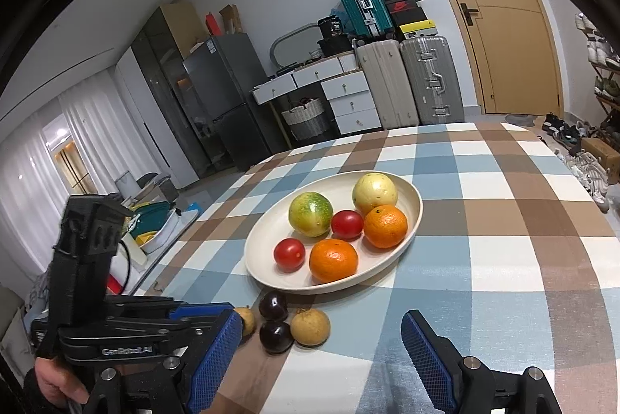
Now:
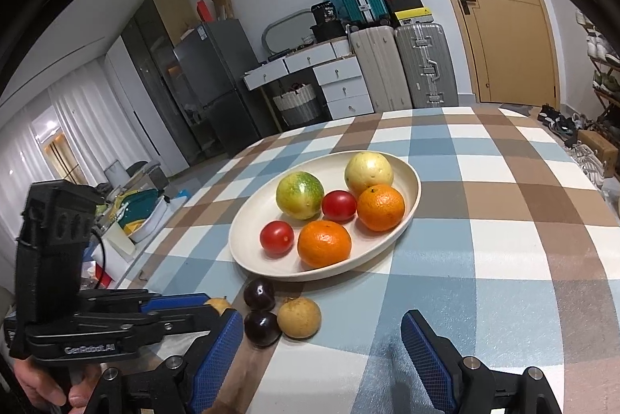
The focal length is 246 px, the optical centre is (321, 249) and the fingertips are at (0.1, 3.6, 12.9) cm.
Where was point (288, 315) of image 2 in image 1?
[301, 325]
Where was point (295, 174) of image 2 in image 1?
[306, 194]
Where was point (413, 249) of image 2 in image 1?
[415, 265]
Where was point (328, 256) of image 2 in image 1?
[337, 272]
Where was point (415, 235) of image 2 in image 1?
[417, 252]
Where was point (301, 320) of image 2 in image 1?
[313, 329]
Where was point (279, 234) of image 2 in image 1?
[292, 250]
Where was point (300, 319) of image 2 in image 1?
[311, 329]
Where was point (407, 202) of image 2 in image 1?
[410, 221]
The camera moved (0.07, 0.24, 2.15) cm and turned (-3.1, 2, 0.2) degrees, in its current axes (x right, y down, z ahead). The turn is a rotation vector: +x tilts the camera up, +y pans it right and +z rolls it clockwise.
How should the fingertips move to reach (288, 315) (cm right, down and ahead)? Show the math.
Match in image 1: (301, 325)
Lens distortion: small
Without the rotation = (301, 325) rotated by (3.1, -2, -0.2) degrees = (293, 311)
Disparity in x = 293 - 288 = 5 px, too small to triangulate
Depth by eye: about 18.0 cm
Right of the camera = (x - centre x) * depth / focal length = (288 - 321) * 18.0 / 246 = -2.4 cm
Down from the camera = (y - centre y) * depth / focal length = (315 - 249) * 18.0 / 246 = 4.8 cm
From the fingertips = (right, down, depth) - fingertips = (-2.4, 4.8, 18.0) - (0.1, 3.6, 12.9) = (-2.5, 1.2, 5.1) cm
Is that point where the fingertips would close? no
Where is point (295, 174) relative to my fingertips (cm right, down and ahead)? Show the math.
Match in image 1: (306, 194)
Lens distortion: small
Without the rotation = (306, 194) rotated by (3.1, -2, -0.2) degrees = (297, 180)
Disparity in y = 180 - 174 = 6 px, too small to triangulate
Depth by eye: about 27.5 cm
Right of the camera: about -3.1 cm
Down from the camera: about -8.7 cm
From the fingertips = (right, down, depth) - fingertips = (-3.1, -8.7, 27.5) - (0.1, 3.6, 12.9) = (-3.2, -12.3, 14.6) cm
Is that point where the fingertips would close? no
